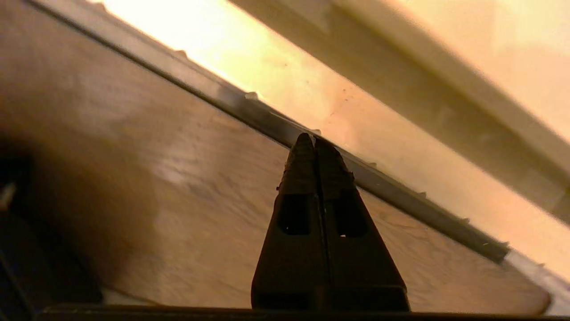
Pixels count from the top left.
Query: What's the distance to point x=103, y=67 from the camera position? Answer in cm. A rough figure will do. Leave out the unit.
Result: 46
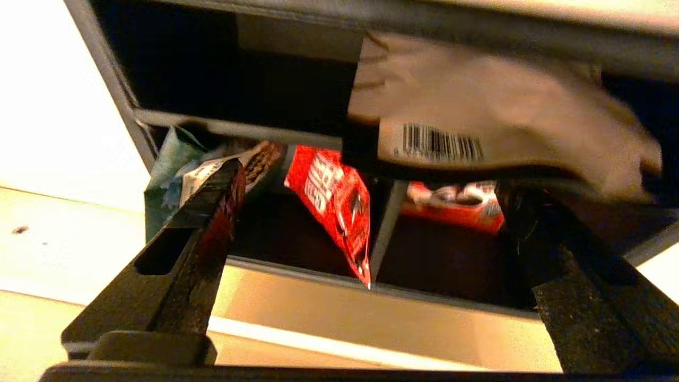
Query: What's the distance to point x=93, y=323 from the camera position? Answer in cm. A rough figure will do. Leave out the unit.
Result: 6
